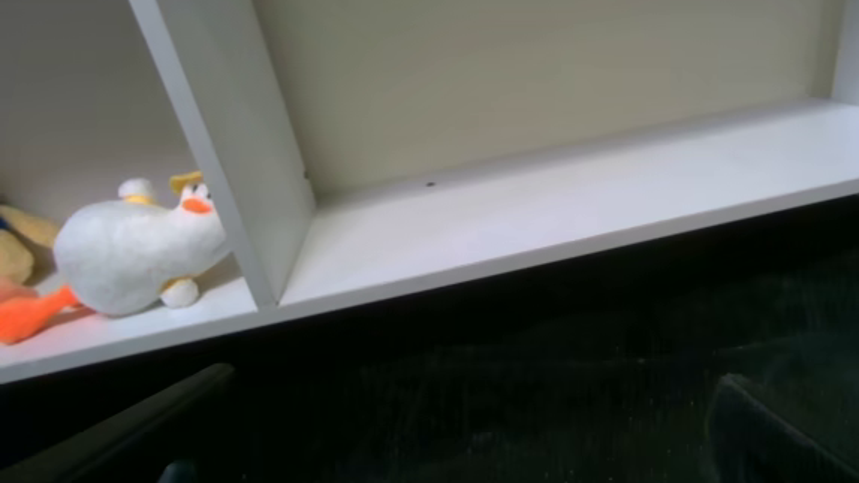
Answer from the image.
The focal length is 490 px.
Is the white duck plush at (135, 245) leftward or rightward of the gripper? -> Left.
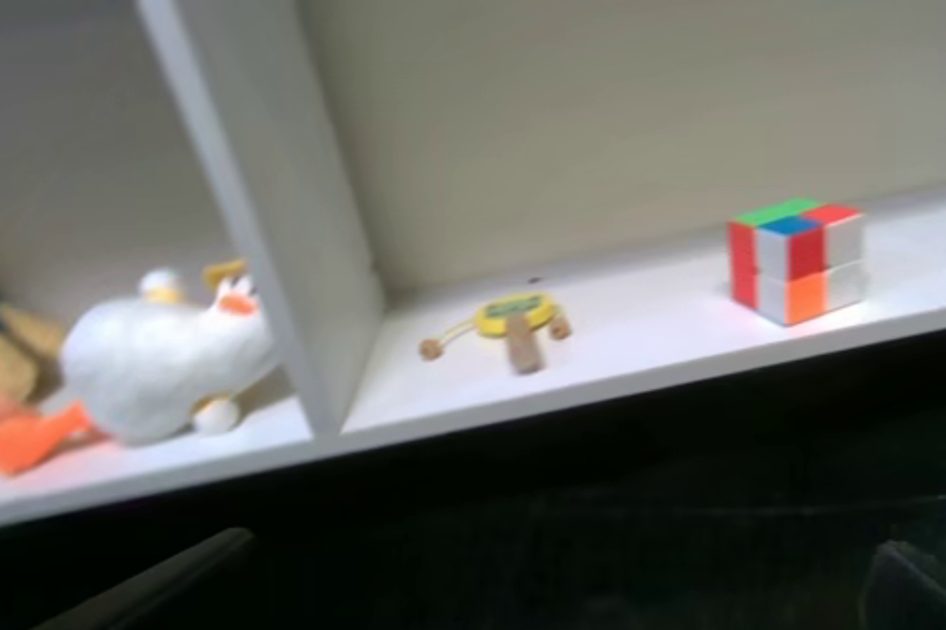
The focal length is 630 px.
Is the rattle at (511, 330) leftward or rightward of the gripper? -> Left.
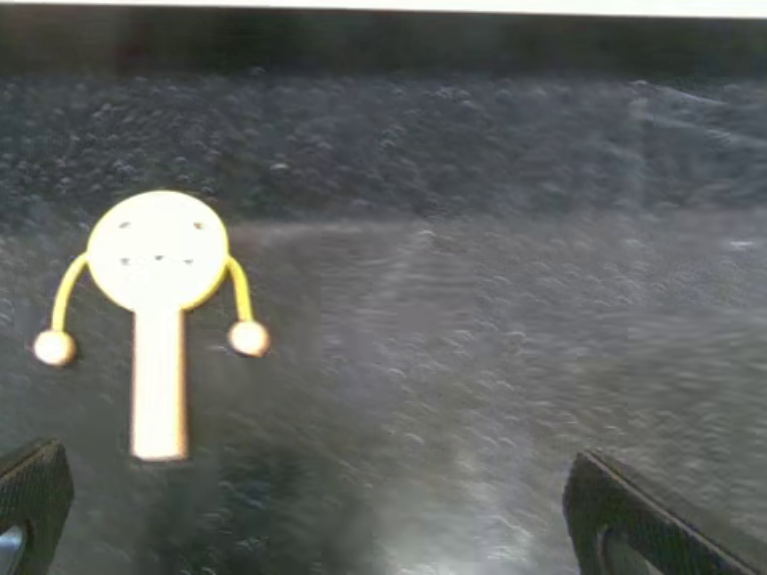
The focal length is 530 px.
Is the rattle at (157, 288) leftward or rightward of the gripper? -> Left.
